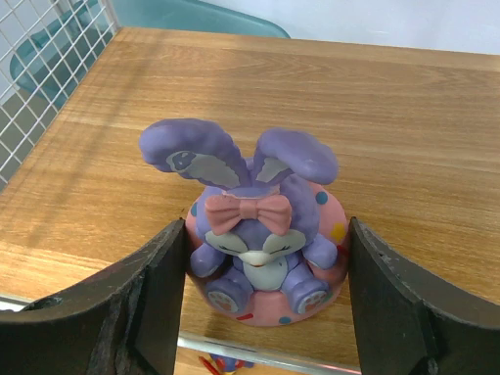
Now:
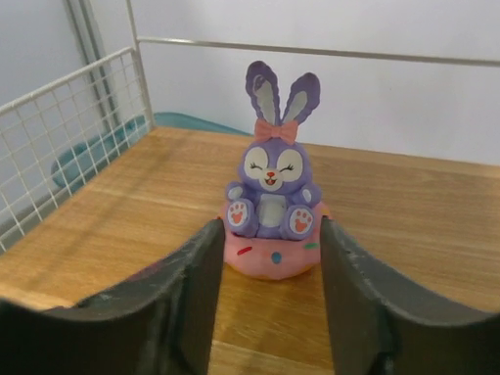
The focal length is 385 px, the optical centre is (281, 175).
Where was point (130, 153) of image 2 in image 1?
[99, 67]
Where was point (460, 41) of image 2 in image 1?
out of view
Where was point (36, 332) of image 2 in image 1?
on the gripper
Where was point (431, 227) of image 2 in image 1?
[440, 140]
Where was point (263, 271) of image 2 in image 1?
moved
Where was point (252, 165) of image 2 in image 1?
moved
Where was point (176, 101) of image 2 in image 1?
out of view
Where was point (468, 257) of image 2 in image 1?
[478, 173]
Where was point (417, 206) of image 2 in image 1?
[425, 114]
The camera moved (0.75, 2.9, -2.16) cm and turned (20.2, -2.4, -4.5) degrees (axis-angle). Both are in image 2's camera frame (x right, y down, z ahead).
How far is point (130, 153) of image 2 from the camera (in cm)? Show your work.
Match in image 1: (99, 67)
Lens distortion: small
Without the rotation = (99, 67) rotated by (-20.2, 2.4, 4.5) degrees = (128, 194)
Shift in y = 194 - 153 = 41 px
Pixels from centre = 194 - 175 = 19 px
Depth = (focal length * move down - pixels from centre * move ahead) / shift = (385 * 2.9 - 19 * (-2.16)) / 41 = (1116.5 - (-41.04)) / 41 = 1157.54 / 41 = 28.2 cm
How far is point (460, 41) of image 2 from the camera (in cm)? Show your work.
Match in image 1: out of view, so can't triangulate
Estimated depth: about 47.9 cm
